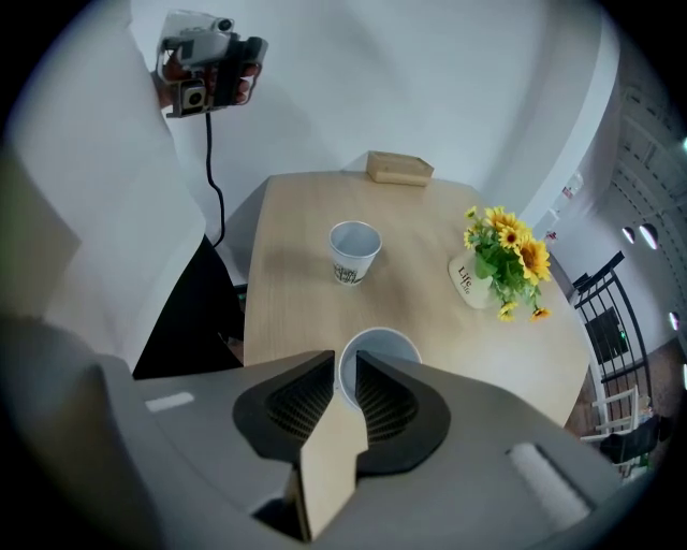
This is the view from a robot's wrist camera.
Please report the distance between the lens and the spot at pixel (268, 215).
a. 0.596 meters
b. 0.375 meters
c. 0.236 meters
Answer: b.
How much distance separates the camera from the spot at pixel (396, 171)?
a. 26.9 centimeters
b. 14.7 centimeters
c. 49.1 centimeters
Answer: c.
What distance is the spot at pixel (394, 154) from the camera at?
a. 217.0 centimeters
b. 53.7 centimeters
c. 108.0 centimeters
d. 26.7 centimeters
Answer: b.
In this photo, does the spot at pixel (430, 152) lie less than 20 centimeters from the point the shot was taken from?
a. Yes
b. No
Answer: b.
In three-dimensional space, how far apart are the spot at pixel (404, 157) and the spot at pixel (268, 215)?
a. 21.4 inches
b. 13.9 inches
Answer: a.
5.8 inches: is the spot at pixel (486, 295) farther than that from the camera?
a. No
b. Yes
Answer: b.
